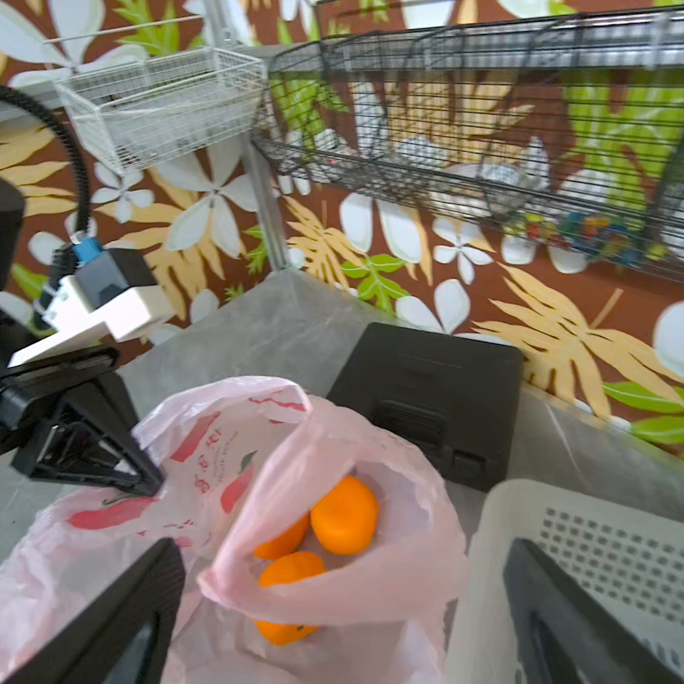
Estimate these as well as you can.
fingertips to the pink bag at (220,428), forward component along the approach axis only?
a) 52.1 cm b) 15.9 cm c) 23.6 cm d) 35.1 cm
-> b
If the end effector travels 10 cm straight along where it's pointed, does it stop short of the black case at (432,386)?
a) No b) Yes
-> b
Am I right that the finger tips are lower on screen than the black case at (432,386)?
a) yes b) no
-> a
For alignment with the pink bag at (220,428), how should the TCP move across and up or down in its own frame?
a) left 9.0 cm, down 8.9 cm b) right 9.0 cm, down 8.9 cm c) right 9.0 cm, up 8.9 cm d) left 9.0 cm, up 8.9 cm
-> a
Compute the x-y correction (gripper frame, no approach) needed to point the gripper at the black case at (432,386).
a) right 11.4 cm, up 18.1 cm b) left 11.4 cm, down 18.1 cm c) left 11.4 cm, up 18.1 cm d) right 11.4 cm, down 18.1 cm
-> d
